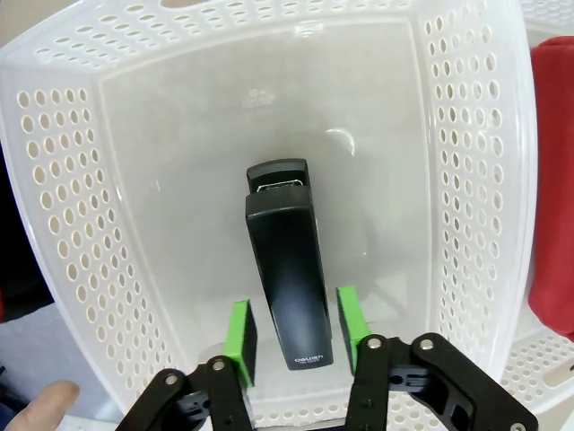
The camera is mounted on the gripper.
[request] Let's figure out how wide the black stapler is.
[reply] About 1.1 inches.
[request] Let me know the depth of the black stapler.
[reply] It's roughly 5.4 inches from the lens.
